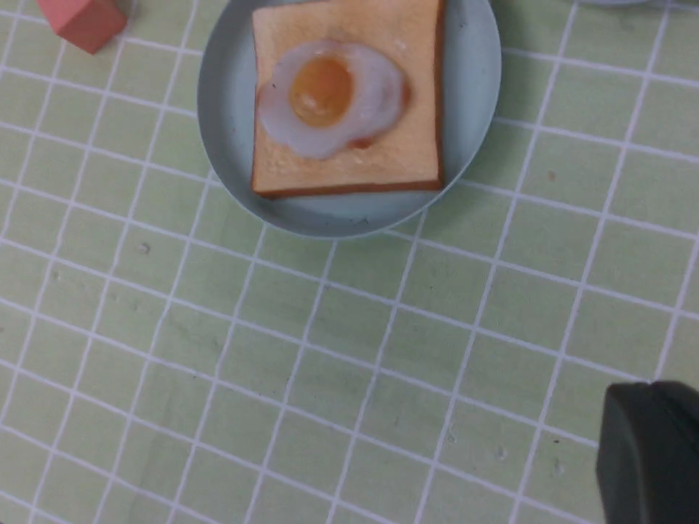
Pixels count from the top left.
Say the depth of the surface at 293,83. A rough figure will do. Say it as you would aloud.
fifteen inches
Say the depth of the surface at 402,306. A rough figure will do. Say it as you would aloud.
fifteen inches
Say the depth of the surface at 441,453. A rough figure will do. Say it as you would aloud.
fourteen inches
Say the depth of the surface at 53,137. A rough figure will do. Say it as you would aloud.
nineteen inches
